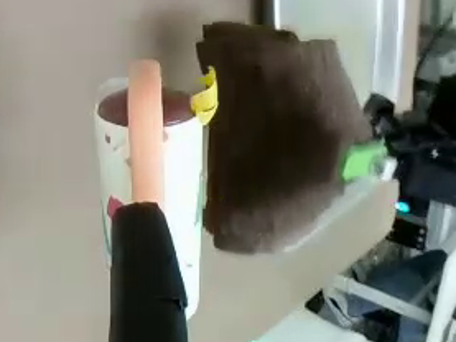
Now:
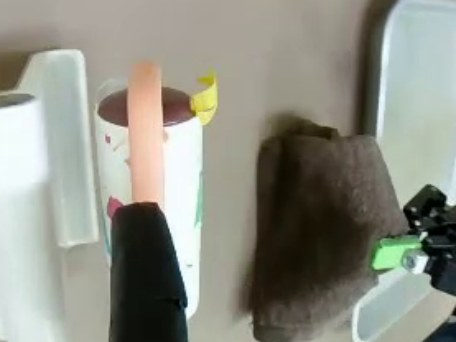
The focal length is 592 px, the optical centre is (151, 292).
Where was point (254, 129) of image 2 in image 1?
[146, 36]
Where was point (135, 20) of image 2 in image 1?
out of view
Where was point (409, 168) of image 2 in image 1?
hidden
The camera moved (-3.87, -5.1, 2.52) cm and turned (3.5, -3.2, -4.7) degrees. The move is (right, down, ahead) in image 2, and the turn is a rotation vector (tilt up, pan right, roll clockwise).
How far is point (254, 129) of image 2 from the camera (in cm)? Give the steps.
Match in image 1: (146, 36)
Lens distortion: too large to triangulate
Depth ≈ 41.1 cm
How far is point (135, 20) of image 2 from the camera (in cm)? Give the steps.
Match in image 1: out of view, so can't triangulate
Depth ≈ 30.9 cm
